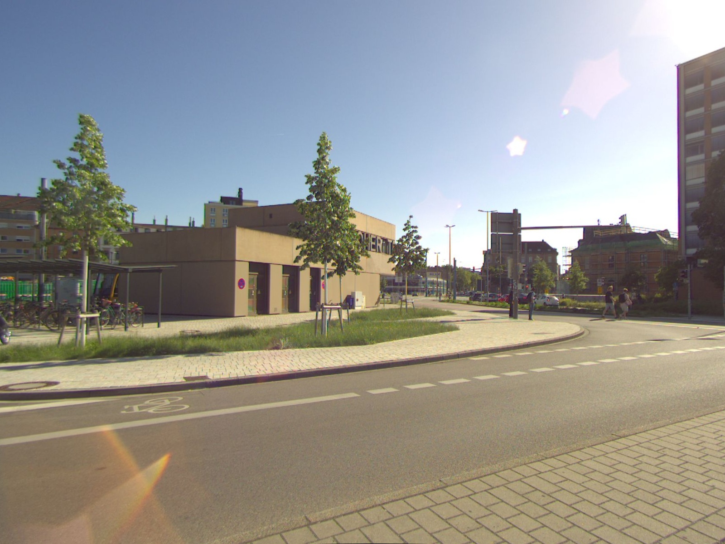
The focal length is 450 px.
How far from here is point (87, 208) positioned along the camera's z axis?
11.5 m

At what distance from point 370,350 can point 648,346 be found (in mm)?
6917

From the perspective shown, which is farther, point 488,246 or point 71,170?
point 488,246

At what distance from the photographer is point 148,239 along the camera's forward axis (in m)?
26.2

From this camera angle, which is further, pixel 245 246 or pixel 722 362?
pixel 245 246

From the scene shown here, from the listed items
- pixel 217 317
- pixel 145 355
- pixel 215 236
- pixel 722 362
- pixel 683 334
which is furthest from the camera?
pixel 215 236

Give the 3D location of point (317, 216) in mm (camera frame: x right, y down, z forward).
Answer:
(-1447, -1723, 14570)

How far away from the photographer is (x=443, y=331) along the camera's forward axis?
1510 cm

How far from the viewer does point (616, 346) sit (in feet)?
36.1

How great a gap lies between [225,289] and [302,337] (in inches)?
500

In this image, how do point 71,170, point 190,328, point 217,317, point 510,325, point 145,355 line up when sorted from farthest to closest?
point 217,317 → point 510,325 → point 190,328 → point 71,170 → point 145,355

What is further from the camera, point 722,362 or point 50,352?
point 50,352

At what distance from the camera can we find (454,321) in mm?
20221

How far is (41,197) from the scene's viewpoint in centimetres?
1142

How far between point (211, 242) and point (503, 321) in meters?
15.4

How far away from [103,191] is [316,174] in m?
5.63

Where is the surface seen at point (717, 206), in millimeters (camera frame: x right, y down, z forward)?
(35332, -6321, 43374)

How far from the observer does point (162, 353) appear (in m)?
10.5

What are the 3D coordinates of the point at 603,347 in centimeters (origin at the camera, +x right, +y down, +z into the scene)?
(596, 178, 1084)

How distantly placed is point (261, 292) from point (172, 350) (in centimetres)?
1512

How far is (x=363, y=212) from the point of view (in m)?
37.3

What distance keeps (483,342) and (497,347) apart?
0.36 metres

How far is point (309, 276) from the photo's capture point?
101ft
